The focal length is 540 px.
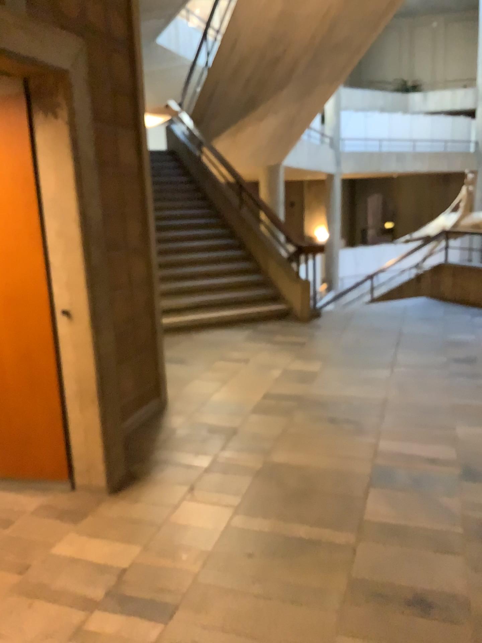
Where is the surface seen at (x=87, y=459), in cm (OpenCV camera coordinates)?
(-80, 77, 288)

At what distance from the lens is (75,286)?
269 centimetres

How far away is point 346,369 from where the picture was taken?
4.68m

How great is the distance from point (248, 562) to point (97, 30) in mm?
2882

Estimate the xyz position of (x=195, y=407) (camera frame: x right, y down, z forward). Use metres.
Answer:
(-0.32, 0.68, 4.01)

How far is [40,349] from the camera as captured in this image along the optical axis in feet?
9.14

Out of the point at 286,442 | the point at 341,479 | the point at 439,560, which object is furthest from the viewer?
the point at 286,442

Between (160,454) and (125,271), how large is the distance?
1.21m

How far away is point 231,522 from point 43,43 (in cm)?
228

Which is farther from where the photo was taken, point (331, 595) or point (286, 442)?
point (286, 442)

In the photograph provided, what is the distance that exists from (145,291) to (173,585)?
2.09m

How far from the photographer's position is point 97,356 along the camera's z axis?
271 centimetres

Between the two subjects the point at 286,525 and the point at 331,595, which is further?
the point at 286,525

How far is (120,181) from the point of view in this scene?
3447mm

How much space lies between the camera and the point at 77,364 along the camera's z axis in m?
2.76

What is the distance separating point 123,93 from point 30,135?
1102 mm

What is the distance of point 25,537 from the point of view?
254cm

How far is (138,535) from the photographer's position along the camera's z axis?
8.26 ft

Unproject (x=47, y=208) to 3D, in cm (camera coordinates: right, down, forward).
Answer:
(-92, -51, 261)

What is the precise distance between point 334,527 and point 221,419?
1.40m

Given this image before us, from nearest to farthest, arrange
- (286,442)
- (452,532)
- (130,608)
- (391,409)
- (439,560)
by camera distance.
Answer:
(130,608), (439,560), (452,532), (286,442), (391,409)

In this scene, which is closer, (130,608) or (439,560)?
(130,608)

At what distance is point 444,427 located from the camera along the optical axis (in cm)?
348
